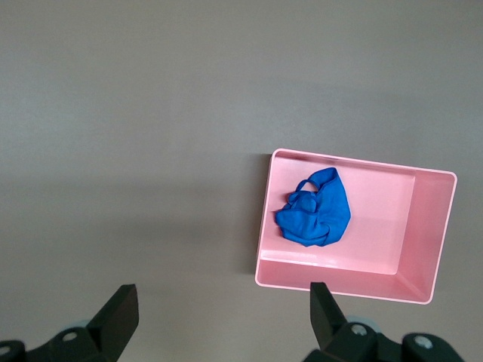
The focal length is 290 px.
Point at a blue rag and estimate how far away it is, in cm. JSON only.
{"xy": [314, 218], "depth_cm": 55.4}
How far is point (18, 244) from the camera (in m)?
0.595
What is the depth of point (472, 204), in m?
0.605
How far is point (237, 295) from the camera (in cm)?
61.7
